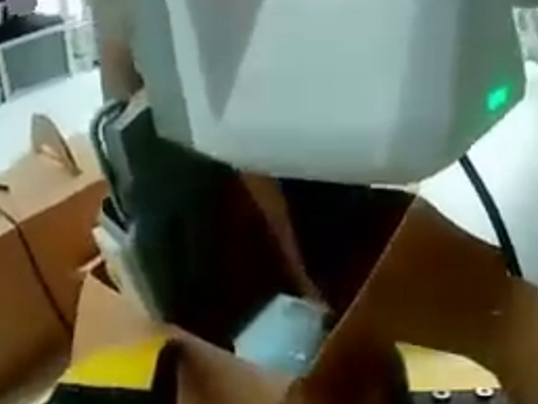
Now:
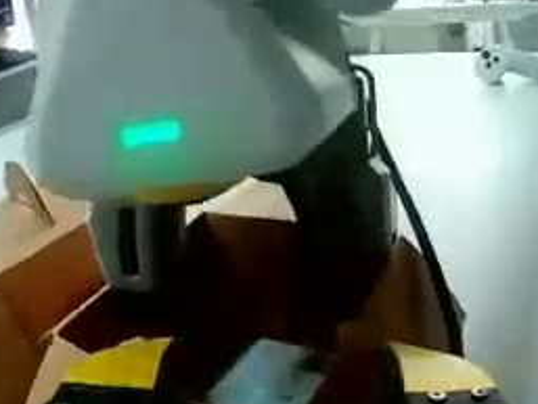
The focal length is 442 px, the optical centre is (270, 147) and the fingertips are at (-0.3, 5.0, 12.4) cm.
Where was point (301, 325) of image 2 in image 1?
[317, 285]
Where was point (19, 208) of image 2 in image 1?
[45, 160]
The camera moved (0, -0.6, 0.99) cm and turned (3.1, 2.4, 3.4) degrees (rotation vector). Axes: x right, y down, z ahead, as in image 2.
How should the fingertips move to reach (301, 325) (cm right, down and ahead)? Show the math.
Match in image 1: (317, 285)
Lens distortion: too large to triangulate
Depth by eye ≈ 15.4 cm
Right of the camera ≈ 1.2 cm
Down from the camera ≈ 6.6 cm
From the fingertips = (right, down, depth) − fingertips = (1.2, 6.6, 15.4) − (-0.3, 5.0, 12.4) = (1.5, 1.6, 3.0) cm
Would closing now pinch that exact spot? no
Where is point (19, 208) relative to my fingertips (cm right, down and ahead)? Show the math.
Match in image 1: (45, 160)
Lens distortion: too large to triangulate
Depth by eye ≈ 23.8 cm
Right of the camera ≈ -15.4 cm
Down from the camera ≈ 3.7 cm
From the fingertips = (right, down, depth) − fingertips = (-15.4, 3.7, 23.8) − (-0.3, 5.0, 12.4) = (-15.1, -1.3, 11.4) cm
Would closing now pinch that exact spot? no
